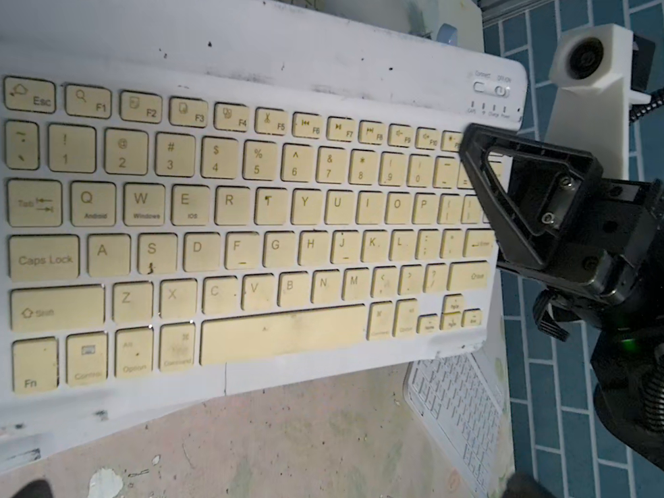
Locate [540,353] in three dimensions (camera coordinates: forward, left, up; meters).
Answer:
(0.764, -0.320, -0.151)

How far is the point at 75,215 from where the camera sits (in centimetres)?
14.0

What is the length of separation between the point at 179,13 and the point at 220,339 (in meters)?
0.12

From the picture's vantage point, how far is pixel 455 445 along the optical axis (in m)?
0.56

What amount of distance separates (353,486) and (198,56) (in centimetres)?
35.3

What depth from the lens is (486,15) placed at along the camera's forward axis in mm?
768

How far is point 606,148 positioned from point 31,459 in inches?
12.34

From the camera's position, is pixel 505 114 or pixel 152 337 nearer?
pixel 152 337

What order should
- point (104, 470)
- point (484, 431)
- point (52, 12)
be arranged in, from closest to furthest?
point (52, 12), point (104, 470), point (484, 431)

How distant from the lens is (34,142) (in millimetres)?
129

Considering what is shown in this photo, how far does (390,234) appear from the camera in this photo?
0.22 meters

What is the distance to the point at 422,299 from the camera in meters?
0.23

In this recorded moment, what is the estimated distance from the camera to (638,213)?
0.739ft

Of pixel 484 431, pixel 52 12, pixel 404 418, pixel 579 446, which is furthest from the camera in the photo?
pixel 579 446

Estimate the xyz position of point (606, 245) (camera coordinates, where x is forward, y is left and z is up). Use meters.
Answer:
(0.228, -0.126, 0.002)

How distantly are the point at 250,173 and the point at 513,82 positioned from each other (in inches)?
6.11

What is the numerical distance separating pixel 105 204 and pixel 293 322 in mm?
94

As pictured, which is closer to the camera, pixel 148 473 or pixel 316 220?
pixel 316 220

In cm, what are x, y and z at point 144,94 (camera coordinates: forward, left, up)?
(14.7, 6.5, 5.0)

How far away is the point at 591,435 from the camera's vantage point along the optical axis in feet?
2.39

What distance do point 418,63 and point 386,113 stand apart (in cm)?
2.8

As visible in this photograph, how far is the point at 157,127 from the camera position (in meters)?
0.15

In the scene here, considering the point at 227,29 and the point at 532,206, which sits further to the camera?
the point at 532,206
